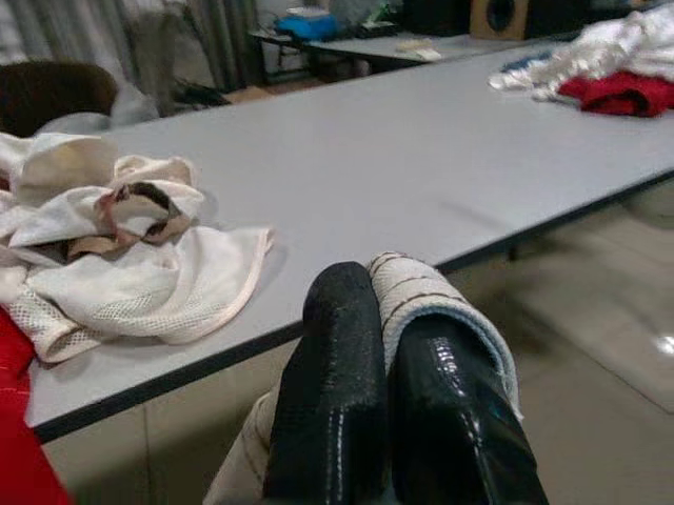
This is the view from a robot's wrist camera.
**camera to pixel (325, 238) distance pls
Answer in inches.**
15.5 inches

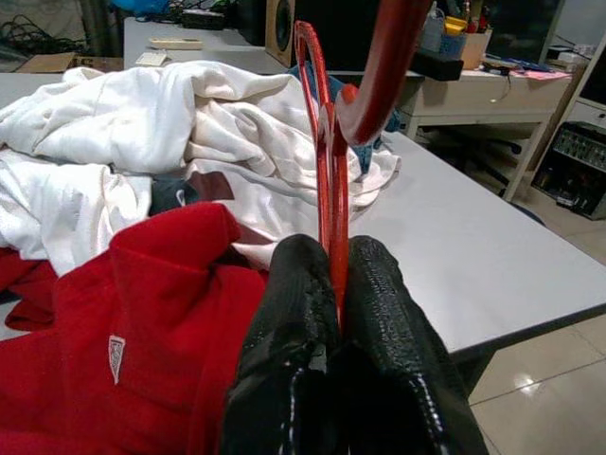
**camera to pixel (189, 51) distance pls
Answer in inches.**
37.7 inches

